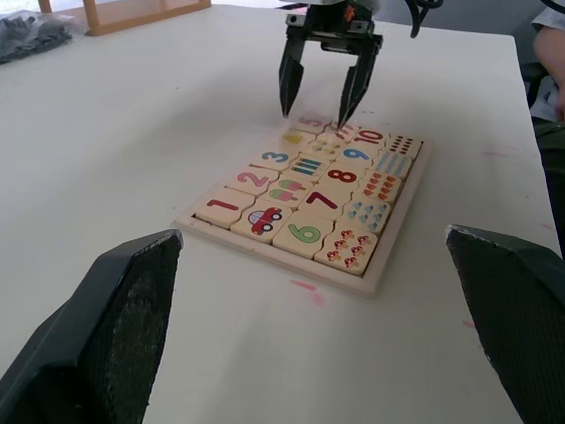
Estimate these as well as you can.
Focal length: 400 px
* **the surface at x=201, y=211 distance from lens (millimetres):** 250
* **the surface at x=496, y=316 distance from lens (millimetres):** 81
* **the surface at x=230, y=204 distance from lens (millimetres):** 257
